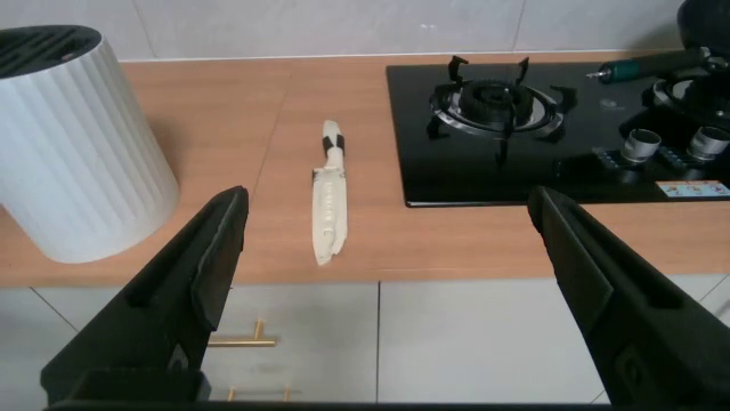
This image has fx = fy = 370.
**Question:** The white ribbed cylindrical holder at [74, 144] — depth? Roughly is fine.
**Answer:** Approximately 317 millimeters

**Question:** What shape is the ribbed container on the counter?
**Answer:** Cylindrical

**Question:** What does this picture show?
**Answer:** A kitchen worktop seen from above a pair of black gripper fingers, with a gas hob, a ribbed white container and a slim cream-coloured object on it.

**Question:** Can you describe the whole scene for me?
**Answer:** A wood-toned kitchen counter runs along a pale tiled wall, with a black gas hob set into it on the right and a white ribbed container with a dark top on the left. Between them lies a slender cream-coloured item with dark bands, and part of a dark pan can be seen at the upper right. Below the counter are pale cabinet fronts with gold-coloured handles, and two black gripper fingers reach in from the bottom.

**Question:** the depth at the cream-coloured knife at [329, 208]? Roughly is fine.
**Answer:** Approximately 439 millimeters

